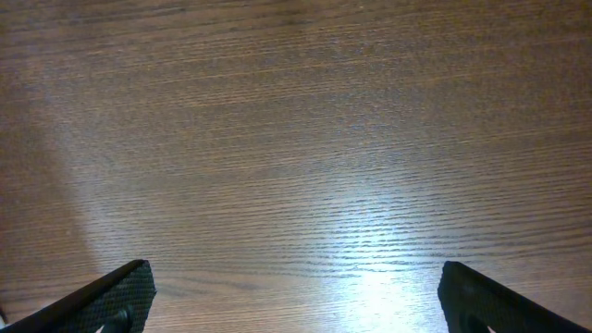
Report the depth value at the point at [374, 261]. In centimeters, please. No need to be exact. 21 cm
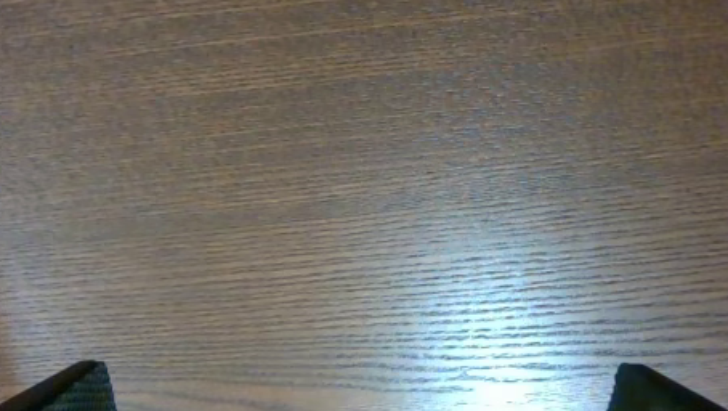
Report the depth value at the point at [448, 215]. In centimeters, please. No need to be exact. 19 cm
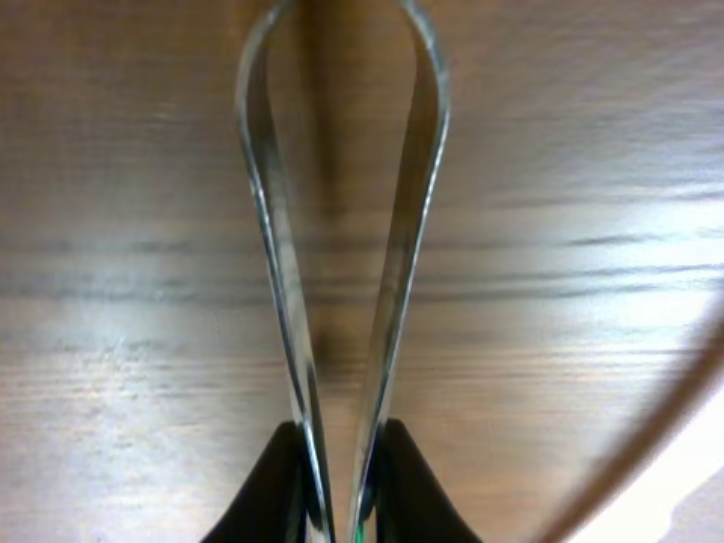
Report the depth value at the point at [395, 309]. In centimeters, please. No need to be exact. 9 cm
